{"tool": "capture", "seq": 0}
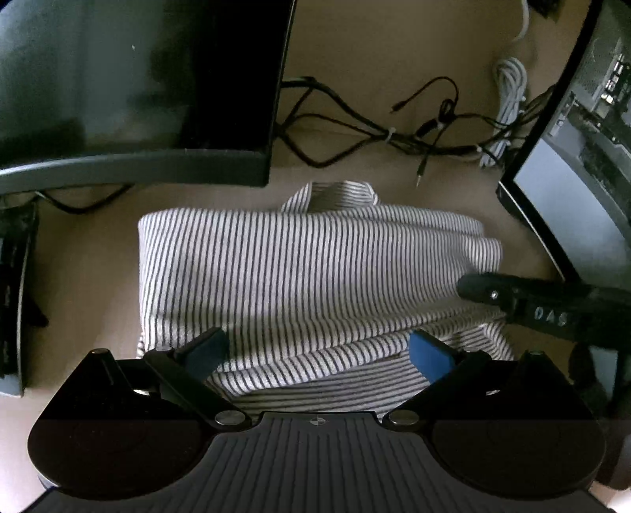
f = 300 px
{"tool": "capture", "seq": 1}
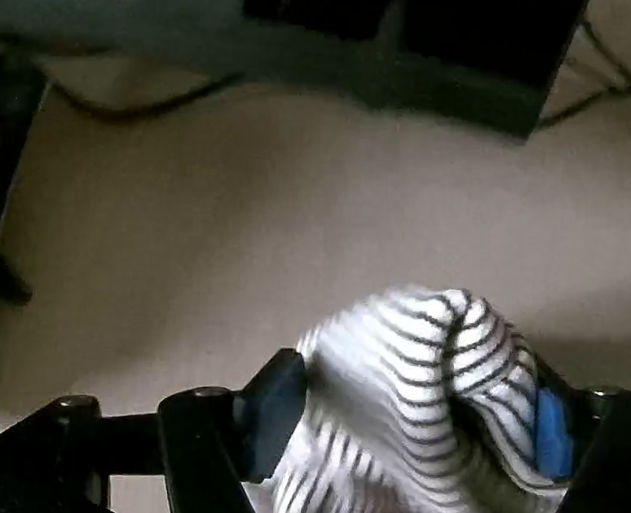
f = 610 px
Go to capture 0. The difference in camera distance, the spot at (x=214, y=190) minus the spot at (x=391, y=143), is -78 mm.
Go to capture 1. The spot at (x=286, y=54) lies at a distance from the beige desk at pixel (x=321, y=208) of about 107 mm.
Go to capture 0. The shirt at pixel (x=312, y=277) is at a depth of 180 mm.
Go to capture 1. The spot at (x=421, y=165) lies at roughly 307 mm from the camera.
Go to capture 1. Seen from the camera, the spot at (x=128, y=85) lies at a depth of 293 mm.
